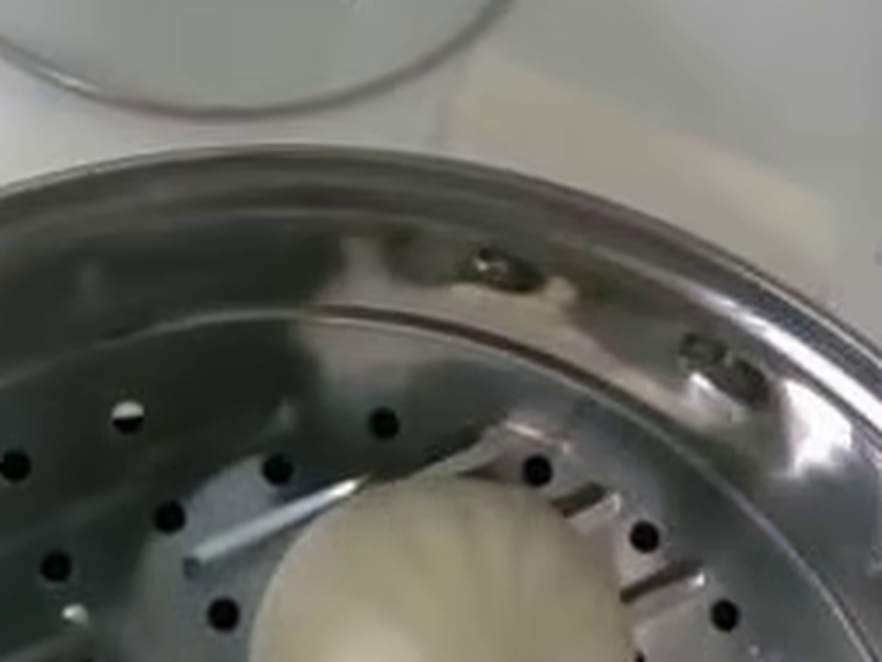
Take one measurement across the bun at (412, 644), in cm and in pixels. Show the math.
True size ≈ 8.1 cm
Edges: (253, 644), (635, 644)
Apparent size = 635 − 253 = 382 px
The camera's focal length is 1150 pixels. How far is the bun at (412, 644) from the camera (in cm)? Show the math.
Depth = focal length × true size / apparent size = 1150 × 8.1 / 382 = 24.4 cm
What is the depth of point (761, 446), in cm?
22.7
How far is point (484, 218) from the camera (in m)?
0.192
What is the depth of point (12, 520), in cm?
23.4
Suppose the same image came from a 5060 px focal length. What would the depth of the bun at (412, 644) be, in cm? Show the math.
Depth = focal length × true size / apparent size = 5060 × 8.1 / 382 = 107.3 cm
